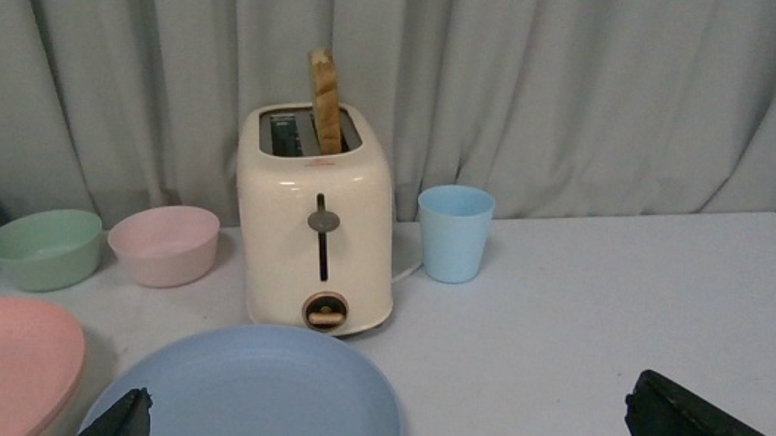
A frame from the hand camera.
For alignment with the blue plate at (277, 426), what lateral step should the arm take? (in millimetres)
Around 40 mm left.
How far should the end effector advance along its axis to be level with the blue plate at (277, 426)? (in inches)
About 9.6 in, forward only.
